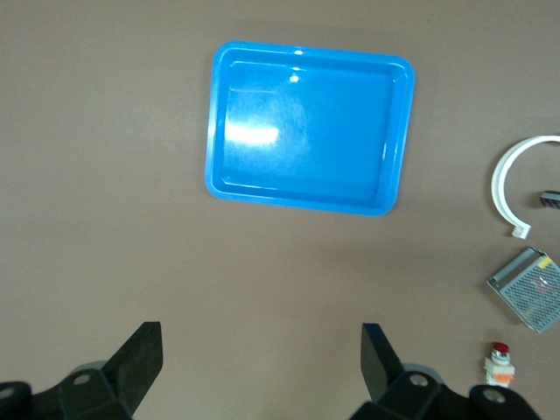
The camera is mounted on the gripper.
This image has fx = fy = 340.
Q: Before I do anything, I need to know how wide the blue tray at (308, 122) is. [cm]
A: 33.4
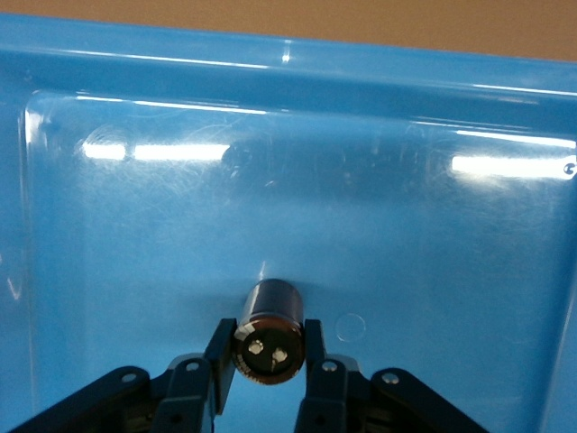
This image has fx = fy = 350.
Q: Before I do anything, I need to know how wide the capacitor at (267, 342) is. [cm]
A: 2.7
